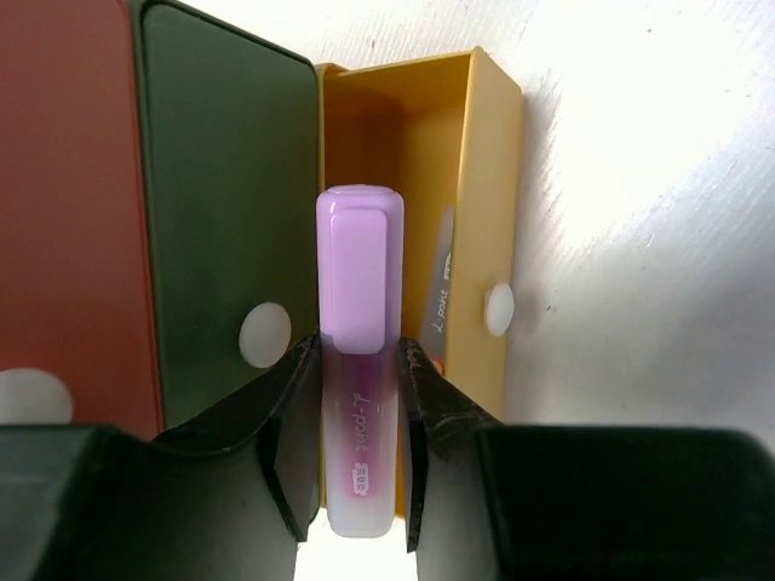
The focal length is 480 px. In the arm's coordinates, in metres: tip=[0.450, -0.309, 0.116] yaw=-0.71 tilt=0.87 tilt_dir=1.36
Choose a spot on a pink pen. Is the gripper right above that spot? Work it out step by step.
Pink pen: pixel (359, 217)
Going straight down, the gripper lands at: (361, 348)
Gap right in the image ≈ 0.011 m
Gap up in the image ≈ 0.041 m
Image right, in the arm's axes = (cos(yaw), sin(yaw)) = (cos(-0.71), sin(-0.71)) = (0.758, -0.652)
Image up, in the arm's axes = (-sin(yaw), cos(yaw)) = (0.652, 0.758)
Move = gap right × image right + gap up × image up = 0.011 × (0.758, -0.652) + 0.041 × (0.652, 0.758) = (0.035, 0.024) m
Goal = tip + move = (0.450, -0.309) + (0.035, 0.024) = (0.485, -0.285) m
Length of the move = √(0.035² + 0.024²) = 0.042 m
Lined up (within 0.02 m)? 0.042 ≥ 0.02, so no
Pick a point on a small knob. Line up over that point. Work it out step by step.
Small knob: pixel (499, 311)
Going straight down, the gripper lands at: (361, 348)
Gap right in the image ≈ 0.026 m
Gap up in the image ≈ 0.004 m
Image right, in the arm's axes = (cos(yaw), sin(yaw)) = (cos(-0.71), sin(-0.71)) = (0.758, -0.652)
Image up, in the arm's axes = (-sin(yaw), cos(yaw)) = (0.652, 0.758)
Move = gap right × image right + gap up × image up = 0.026 × (0.758, -0.652) + 0.004 × (0.652, 0.758) = (0.022, -0.014) m
Goal = tip + move = (0.450, -0.309) + (0.022, -0.014) = (0.472, -0.323) m
Length of the move = √(0.022² + (-0.014)²) = 0.026 m
Lined up already (within 0.02 m)? 0.026 ≥ 0.02, so no
